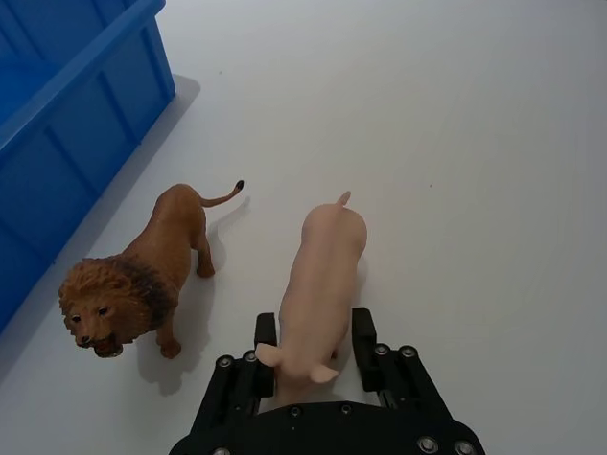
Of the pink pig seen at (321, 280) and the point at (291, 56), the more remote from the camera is the point at (291, 56).
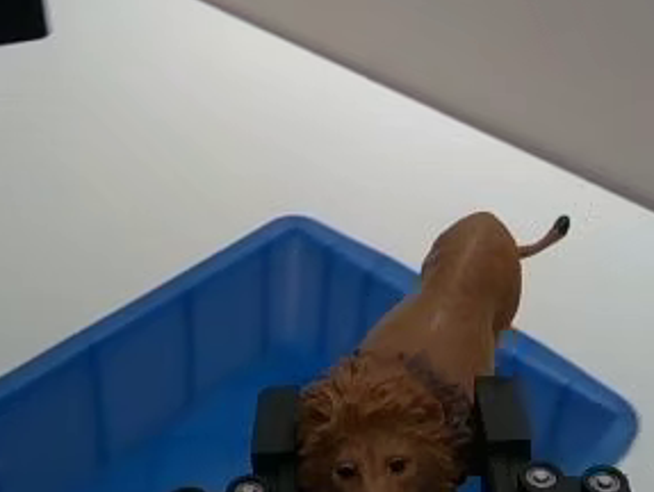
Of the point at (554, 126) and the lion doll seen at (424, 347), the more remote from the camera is the point at (554, 126).
